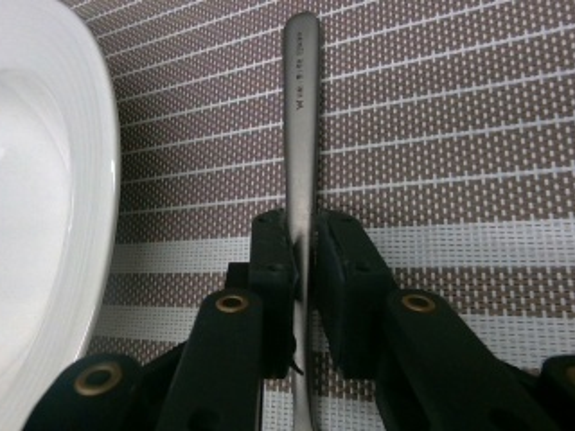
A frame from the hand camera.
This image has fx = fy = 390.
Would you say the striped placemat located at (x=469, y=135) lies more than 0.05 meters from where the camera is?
yes

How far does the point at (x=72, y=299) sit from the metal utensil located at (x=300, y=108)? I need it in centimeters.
Going straight from the metal utensil located at (x=300, y=108) to the point at (x=72, y=299) covers 8.7 centimeters.

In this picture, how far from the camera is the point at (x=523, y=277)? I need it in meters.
The depth of the point at (x=523, y=277) is 0.095 meters.

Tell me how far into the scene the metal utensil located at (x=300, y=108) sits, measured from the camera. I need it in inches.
The distance from the camera to the metal utensil located at (x=300, y=108) is 4.8 inches.

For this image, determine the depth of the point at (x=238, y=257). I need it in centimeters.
The point at (x=238, y=257) sits 12.5 centimeters from the camera.

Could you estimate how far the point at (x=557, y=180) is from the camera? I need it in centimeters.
The camera sees the point at (x=557, y=180) at a depth of 9.7 centimeters.

